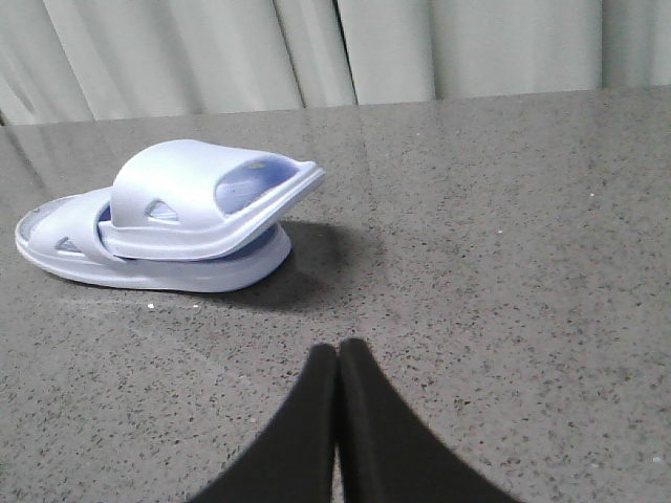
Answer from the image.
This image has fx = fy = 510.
<question>Say how far point (148, 80) is from point (276, 35).
a: 18.0 in
b: 12.7 in
c: 25.7 in
d: 8.9 in</question>
<answer>d</answer>
<question>Less than 20 in between the lens and point (544, 334)?
a: No
b: Yes</question>
<answer>b</answer>
<question>Distance to point (148, 80) exceeds distance to point (586, 193) by how much?
a: 14.1 in
b: 25.0 in</question>
<answer>a</answer>
<question>Please report the distance between the lens and point (526, 308).
a: 11.4 in
b: 5.4 in</question>
<answer>a</answer>
<question>For the log: distance between point (402, 49) and point (586, 193)?
a: 5.5 in
b: 11.0 in</question>
<answer>b</answer>
<question>How far do you reckon point (544, 334) is from point (271, 429)?
a: 8.9 in
b: 12.8 in
c: 26.3 in
d: 18.4 in</question>
<answer>a</answer>
<question>How far away does point (271, 429) sit from the point where this was shot?
a: 1.5 in
b: 0.4 in
c: 0.7 in
d: 3.1 in</question>
<answer>d</answer>
<question>Point (402, 49) — depth?
a: 22.1 in
b: 113.1 in
c: 65.6 in
d: 38.1 in</question>
<answer>a</answer>
